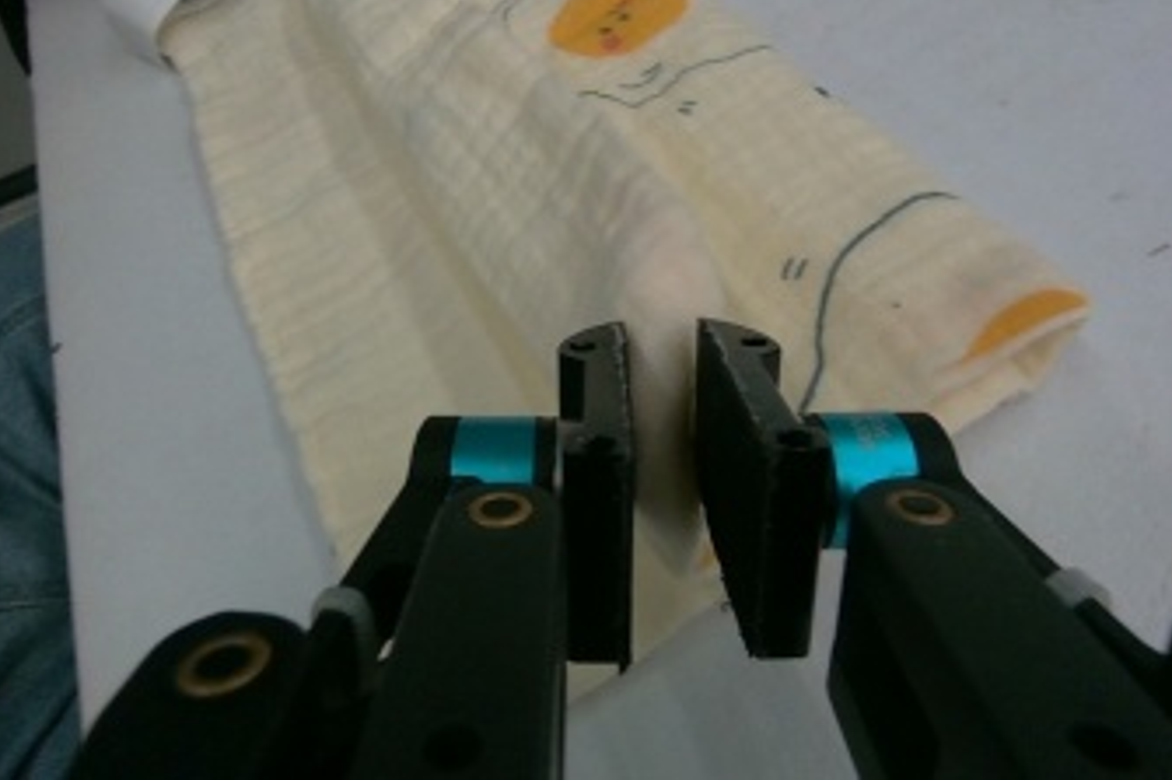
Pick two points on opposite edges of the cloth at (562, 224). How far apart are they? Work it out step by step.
Real span ≈ 14.5 cm
Edges: (327, 518), (727, 18)
Span in the image = √((727 - 327)² + (518 - 18)²) = 640 px
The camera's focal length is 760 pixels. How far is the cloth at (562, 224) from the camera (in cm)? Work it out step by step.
Distance from the camera = focal length · real span / span in the image = 760 · 14.5 / 640 = 17.2 cm
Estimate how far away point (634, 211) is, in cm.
13.7
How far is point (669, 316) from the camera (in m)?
0.118
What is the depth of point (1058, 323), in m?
0.124
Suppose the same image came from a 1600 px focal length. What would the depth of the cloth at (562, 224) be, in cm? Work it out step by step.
Distance from the camera = focal length · real span / span in the image = 1600 · 14.5 / 640 = 36.2 cm
